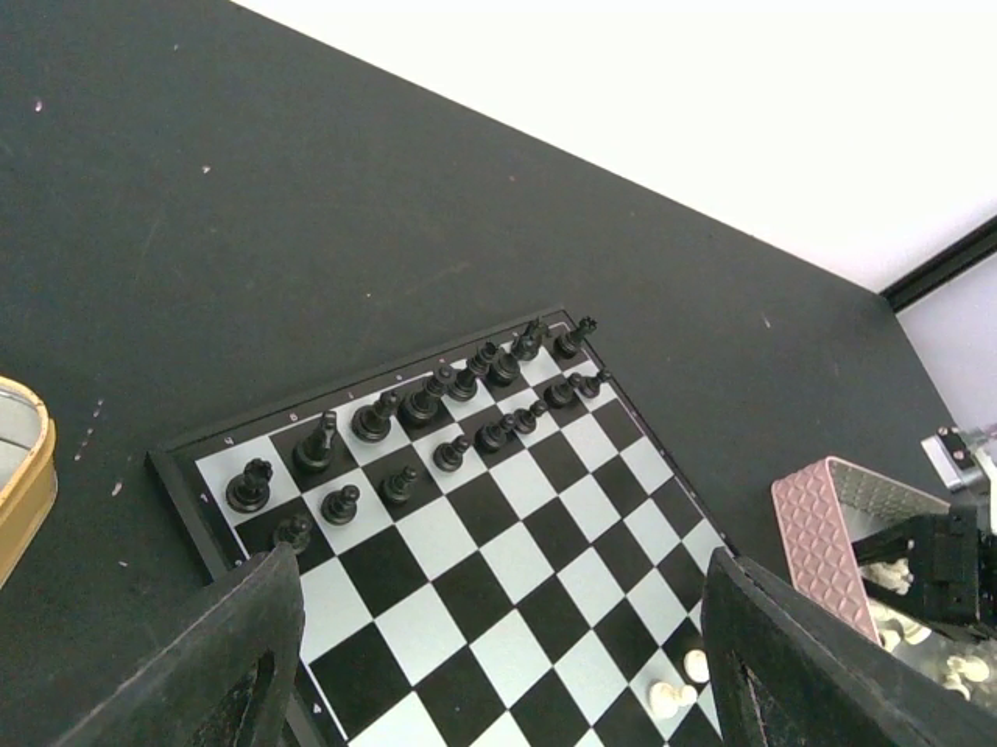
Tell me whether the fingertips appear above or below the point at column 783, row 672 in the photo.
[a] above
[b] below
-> a
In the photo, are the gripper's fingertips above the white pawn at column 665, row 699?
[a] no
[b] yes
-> b
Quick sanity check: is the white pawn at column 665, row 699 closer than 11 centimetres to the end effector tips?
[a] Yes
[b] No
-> b
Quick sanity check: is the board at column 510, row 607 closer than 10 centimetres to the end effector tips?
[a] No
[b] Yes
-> a
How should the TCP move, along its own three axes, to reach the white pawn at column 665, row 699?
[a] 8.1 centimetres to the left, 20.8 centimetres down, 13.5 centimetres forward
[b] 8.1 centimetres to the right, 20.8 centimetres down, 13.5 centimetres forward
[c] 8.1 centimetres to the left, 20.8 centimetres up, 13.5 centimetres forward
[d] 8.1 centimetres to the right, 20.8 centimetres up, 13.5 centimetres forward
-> b
